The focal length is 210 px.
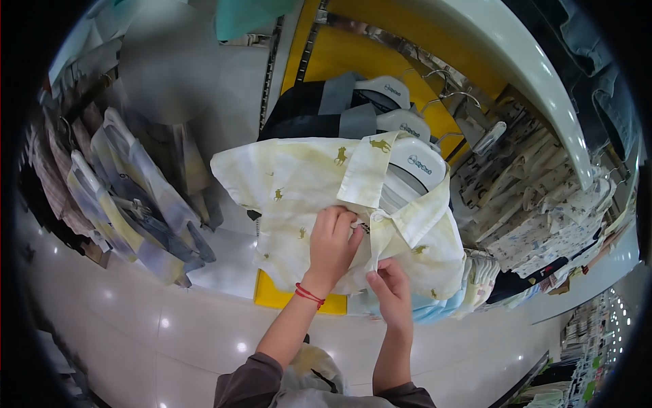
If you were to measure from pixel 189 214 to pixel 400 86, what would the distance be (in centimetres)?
51.6

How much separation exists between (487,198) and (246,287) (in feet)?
3.590

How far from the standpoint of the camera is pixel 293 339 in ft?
0.961

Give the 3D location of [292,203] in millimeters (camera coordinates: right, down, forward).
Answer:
(-63, -15, 314)

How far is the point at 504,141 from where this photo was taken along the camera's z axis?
40.0 cm

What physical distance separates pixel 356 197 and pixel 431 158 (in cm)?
10.1

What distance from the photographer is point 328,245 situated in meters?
0.290

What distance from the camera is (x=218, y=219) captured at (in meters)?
0.766

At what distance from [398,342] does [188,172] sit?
564 mm

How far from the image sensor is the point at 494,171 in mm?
473

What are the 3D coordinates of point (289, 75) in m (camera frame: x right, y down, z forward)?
(-0.102, -0.319, 0.403)

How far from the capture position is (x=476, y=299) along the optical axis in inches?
27.04

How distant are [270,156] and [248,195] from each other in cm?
9.3

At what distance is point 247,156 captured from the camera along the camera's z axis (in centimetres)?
24.9

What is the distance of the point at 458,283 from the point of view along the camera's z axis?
310mm

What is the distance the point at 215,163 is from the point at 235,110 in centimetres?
30.2

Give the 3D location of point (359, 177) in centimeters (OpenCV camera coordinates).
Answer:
(3.1, -4.2, 24.2)

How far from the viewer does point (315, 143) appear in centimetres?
23.1
